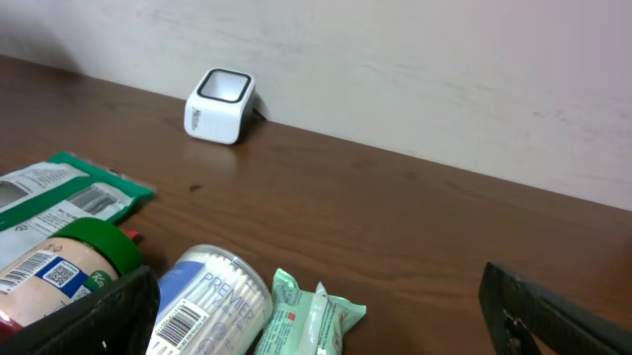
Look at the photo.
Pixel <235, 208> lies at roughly 0.385 m from the camera.
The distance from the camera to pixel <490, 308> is 0.091 m.
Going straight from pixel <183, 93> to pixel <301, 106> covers 0.243 m.
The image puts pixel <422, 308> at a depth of 0.310 m.
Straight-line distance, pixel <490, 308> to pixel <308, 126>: 0.557 m.
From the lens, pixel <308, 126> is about 0.628 m away.
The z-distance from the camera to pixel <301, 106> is 0.609 m.
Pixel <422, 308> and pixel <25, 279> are 0.309 m apart.
